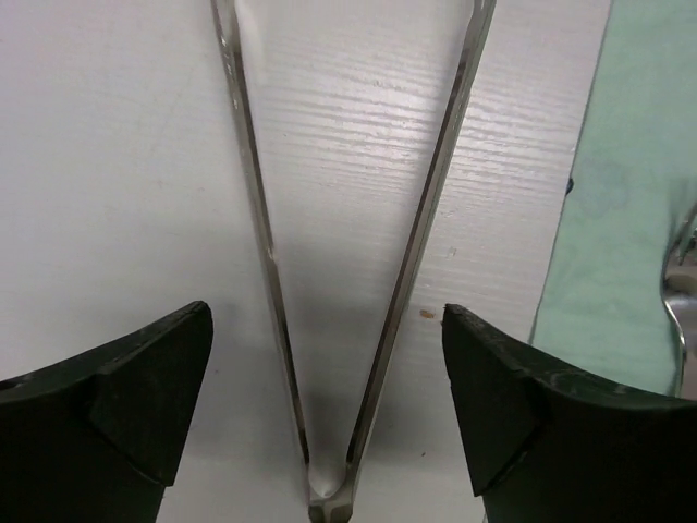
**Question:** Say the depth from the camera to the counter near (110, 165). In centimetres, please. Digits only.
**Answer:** 18.2

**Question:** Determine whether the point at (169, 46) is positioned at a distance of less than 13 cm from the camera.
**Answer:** no

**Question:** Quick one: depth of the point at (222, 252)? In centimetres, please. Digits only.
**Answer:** 18.6

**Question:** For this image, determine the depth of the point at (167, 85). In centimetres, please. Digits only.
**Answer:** 17.7

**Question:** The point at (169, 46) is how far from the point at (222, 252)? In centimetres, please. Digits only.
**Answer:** 8.7

